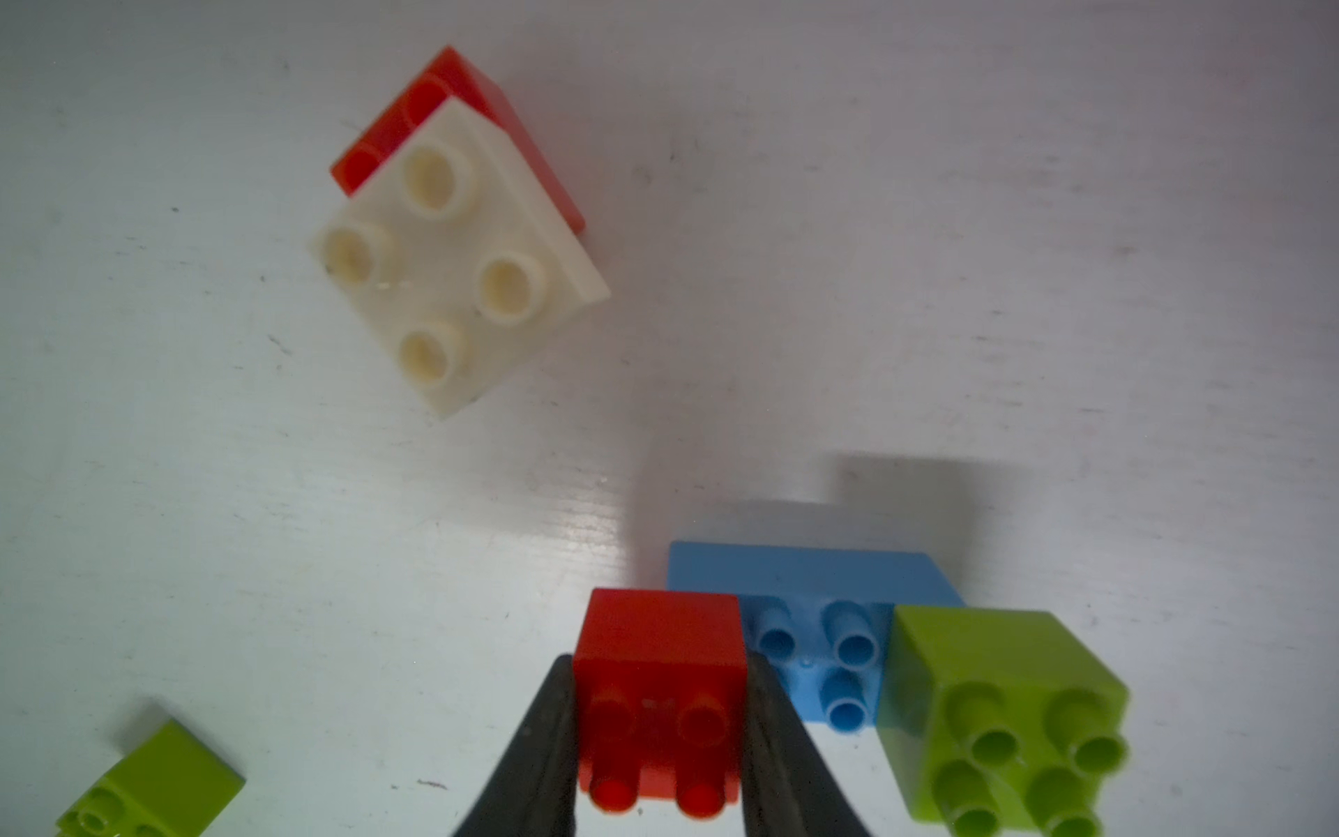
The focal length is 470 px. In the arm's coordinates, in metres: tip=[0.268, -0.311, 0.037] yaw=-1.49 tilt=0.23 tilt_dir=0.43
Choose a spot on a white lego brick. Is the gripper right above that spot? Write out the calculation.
White lego brick: at (448, 251)
Where the gripper would land: (662, 676)
Offset right in the image ≈ -0.031 m
Offset up in the image ≈ 0.077 m
Image right, in the arm's axes = (cos(yaw), sin(yaw)) = (cos(-1.49), sin(-1.49)) = (0.081, -0.997)
Image up, in the arm's axes = (-sin(yaw), cos(yaw)) = (0.997, 0.081)
Move = offset right · image right + offset up · image up = -0.031 · (0.081, -0.997) + 0.077 · (0.997, 0.081) = (0.074, 0.037) m
New position = tip + move = (0.268, -0.311) + (0.074, 0.037) = (0.342, -0.274) m
Length of the move = √(0.074² + 0.037²) = 0.083 m
Lined up (within 0.02 m)? 0.083 ≥ 0.02, so no
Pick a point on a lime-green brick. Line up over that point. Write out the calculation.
Lime-green brick: at (1001, 707)
Where the gripper would land: (662, 676)
Offset right in the image ≈ 0.060 m
Offset up in the image ≈ 0.005 m (measured in the arm's xy plane; from this camera angle, the point appears below the landing spot)
Image right, in the arm's axes = (cos(yaw), sin(yaw)) = (cos(-1.49), sin(-1.49)) = (0.081, -0.997)
Image up, in the arm's axes = (-sin(yaw), cos(yaw)) = (0.997, 0.081)
Move = offset right · image right + offset up · image up = 0.060 · (0.081, -0.997) + 0.005 · (0.997, 0.081) = (0.010, -0.059) m
New position = tip + move = (0.268, -0.311) + (0.010, -0.059) = (0.278, -0.370) m
Length of the move = √(0.010² + (-0.059)²) = 0.060 m
Lined up to begin with (within 0.02 m)? 0.060 ≥ 0.02, so no
